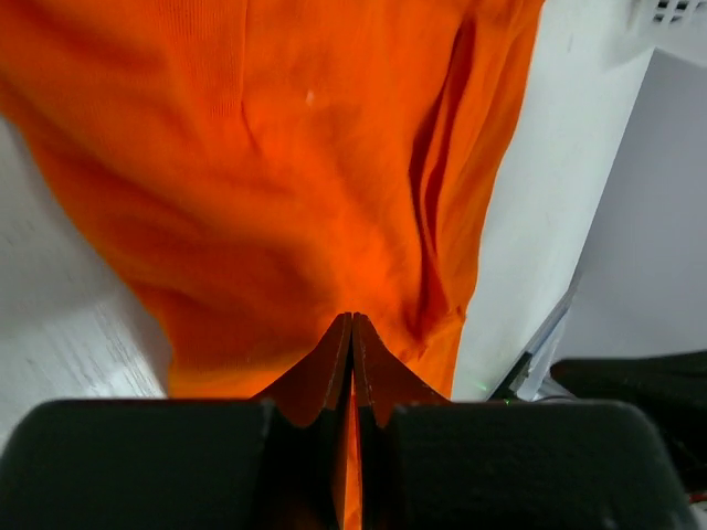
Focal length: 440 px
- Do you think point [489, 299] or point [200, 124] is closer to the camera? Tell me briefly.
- Should be point [200, 124].
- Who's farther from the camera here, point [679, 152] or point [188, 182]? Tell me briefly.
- point [679, 152]
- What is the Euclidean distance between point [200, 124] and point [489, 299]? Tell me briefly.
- About 31.5 cm apart.
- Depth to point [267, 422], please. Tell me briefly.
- 3.4 cm from the camera.
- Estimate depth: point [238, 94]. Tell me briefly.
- Depth: 10.9 cm.
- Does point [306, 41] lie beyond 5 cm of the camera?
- yes
